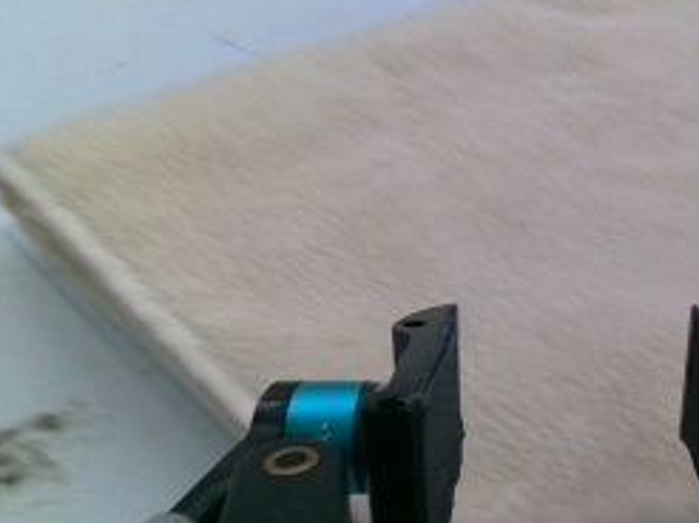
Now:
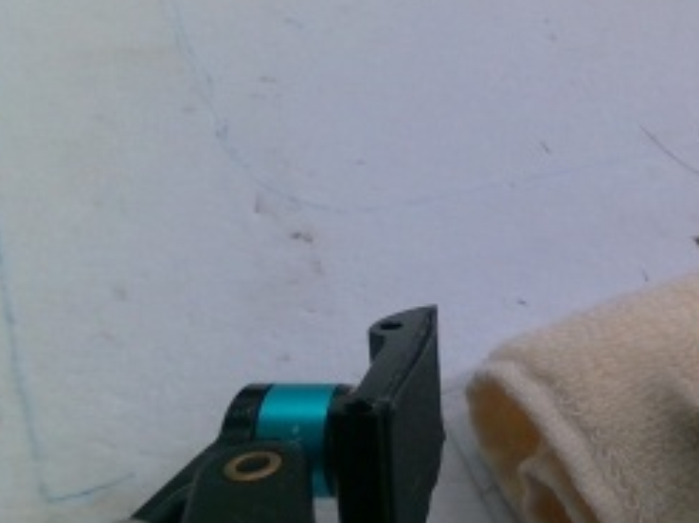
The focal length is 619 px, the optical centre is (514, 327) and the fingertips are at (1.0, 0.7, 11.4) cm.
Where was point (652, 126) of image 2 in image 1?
[226, 32]
